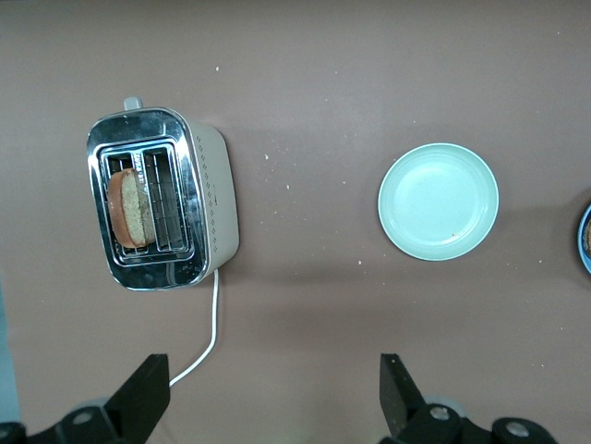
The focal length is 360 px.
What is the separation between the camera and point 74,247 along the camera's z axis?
70.1 cm

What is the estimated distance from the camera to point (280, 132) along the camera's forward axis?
0.632 m

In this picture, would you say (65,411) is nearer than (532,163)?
No

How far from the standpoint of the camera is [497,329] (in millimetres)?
640

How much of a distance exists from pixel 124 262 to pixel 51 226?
0.325 metres

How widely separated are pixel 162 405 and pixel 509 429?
0.403 feet

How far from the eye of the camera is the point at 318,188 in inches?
25.13

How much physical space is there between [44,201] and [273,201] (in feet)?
1.490

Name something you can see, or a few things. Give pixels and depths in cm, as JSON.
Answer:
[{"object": "toaster", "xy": [162, 199], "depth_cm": 49.9}]

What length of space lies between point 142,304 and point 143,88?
16.12 inches

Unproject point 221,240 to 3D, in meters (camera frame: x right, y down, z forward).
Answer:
(-0.118, 0.021, 0.545)

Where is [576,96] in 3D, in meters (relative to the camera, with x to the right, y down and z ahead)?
(0.452, -0.210, 0.578)

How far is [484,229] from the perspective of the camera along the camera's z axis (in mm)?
603

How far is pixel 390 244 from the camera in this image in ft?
2.096

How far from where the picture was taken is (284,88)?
0.622 meters

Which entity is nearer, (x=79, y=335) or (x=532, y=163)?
(x=532, y=163)

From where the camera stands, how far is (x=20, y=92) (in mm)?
669

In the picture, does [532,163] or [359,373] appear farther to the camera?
[359,373]
